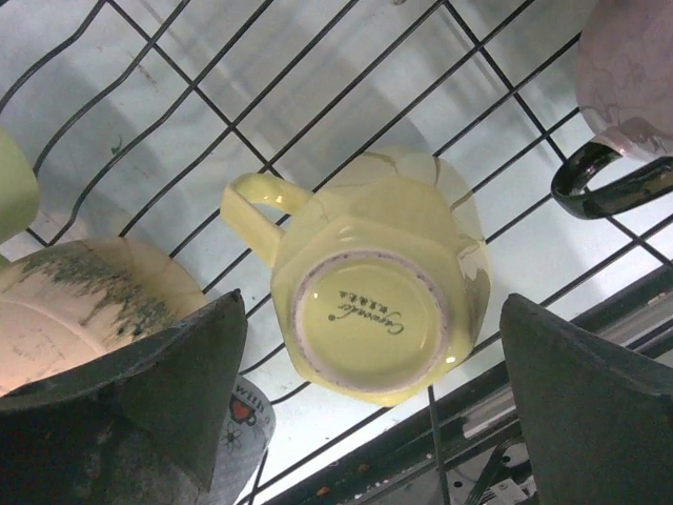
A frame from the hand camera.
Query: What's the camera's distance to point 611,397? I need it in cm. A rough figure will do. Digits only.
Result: 8
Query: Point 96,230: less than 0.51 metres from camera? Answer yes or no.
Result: yes
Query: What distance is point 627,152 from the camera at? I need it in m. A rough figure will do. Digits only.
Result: 0.18
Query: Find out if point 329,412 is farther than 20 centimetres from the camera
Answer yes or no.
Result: yes
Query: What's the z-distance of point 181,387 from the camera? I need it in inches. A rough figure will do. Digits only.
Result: 4
